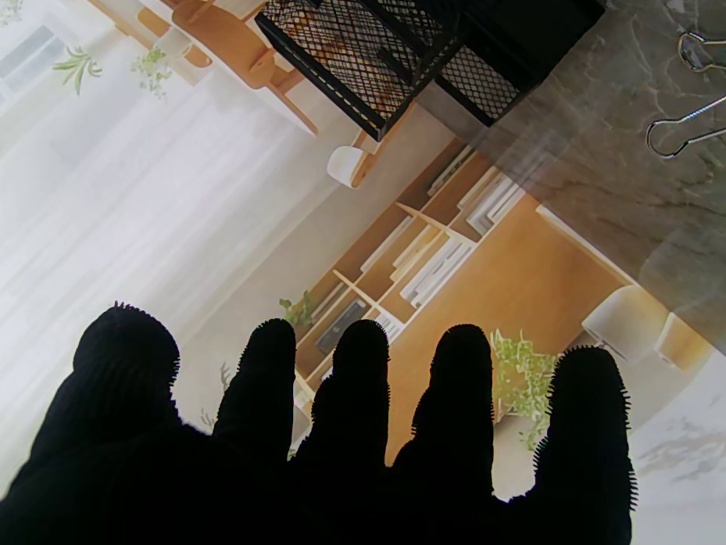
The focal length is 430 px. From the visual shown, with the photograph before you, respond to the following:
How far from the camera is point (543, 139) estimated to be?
365 millimetres

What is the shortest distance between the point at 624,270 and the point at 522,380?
169 millimetres

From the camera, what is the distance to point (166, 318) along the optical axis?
19.52 inches

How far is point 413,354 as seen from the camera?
49.7 cm

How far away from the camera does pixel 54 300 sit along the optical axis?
19.58 inches

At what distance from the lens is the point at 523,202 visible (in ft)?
1.711

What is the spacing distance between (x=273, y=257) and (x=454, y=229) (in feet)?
0.712

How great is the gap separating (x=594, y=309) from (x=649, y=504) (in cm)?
22.5

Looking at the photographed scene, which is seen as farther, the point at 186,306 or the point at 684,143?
the point at 186,306

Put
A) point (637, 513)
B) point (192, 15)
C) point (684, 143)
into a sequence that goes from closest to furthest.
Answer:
point (684, 143), point (637, 513), point (192, 15)

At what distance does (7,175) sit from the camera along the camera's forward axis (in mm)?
519

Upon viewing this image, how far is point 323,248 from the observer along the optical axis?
0.507m

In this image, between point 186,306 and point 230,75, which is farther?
point 230,75

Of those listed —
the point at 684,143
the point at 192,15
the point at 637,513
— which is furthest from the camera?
the point at 192,15

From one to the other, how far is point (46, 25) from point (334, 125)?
446 mm

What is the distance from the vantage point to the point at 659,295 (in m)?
0.486

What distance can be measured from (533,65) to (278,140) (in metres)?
0.366

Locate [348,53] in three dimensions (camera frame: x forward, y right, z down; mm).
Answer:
(260, -9, -132)

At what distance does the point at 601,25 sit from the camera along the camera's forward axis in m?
0.212

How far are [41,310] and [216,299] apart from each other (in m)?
0.218

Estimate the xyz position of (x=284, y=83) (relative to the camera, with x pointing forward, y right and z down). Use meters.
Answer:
(0.534, -0.100, -0.237)

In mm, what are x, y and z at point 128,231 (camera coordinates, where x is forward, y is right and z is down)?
(508, -287, -50)
